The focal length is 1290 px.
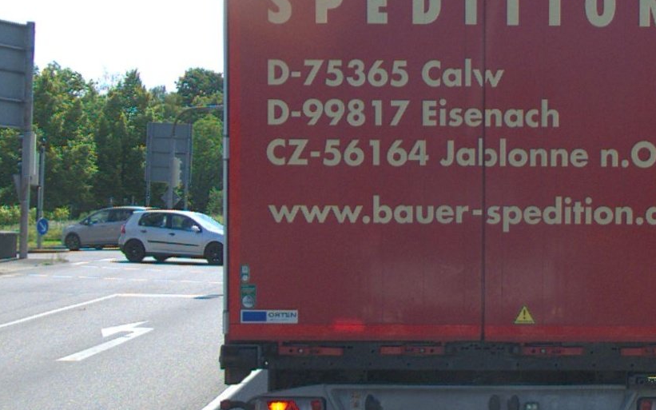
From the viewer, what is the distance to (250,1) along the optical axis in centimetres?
635

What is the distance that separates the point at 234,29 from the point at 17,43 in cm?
3220

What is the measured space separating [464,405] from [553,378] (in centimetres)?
205

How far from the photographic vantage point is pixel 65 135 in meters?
78.0

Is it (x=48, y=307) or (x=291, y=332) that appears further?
(x=48, y=307)

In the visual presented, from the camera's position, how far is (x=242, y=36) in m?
6.32

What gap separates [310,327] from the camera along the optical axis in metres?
6.31

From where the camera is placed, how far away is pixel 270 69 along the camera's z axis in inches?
250

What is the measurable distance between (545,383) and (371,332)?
2.49 meters

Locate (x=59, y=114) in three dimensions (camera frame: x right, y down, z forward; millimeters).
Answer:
(-15822, -5085, 79305)

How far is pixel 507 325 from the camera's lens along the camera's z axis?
20.4 ft

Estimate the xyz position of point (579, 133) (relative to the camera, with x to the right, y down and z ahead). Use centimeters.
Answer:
(124, -34, 630)

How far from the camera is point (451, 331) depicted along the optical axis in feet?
20.5

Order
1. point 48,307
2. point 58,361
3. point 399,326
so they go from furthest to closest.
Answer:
point 48,307, point 58,361, point 399,326

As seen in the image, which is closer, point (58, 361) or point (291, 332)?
point (291, 332)

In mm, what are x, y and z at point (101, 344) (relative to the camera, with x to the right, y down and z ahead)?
(-2652, 1566, 15635)

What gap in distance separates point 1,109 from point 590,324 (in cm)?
3227

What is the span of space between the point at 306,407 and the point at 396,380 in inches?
78.0

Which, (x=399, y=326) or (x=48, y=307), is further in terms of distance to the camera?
(x=48, y=307)

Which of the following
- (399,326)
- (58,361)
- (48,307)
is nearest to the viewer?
(399,326)

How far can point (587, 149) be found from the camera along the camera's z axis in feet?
20.8

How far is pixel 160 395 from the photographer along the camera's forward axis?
11.4 meters

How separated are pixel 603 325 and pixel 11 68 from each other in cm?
3260
